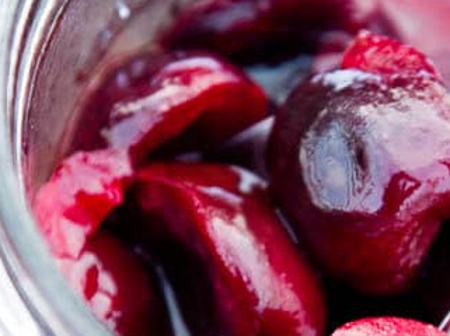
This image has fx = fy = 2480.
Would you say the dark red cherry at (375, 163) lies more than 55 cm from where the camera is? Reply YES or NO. NO.
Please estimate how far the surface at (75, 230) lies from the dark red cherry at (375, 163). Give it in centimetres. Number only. 2.9
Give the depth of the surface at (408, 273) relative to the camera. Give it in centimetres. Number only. 24.0
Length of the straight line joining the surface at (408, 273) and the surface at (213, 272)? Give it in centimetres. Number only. 1.9
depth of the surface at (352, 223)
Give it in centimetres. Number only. 23.6
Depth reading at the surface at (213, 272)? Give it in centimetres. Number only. 23.5
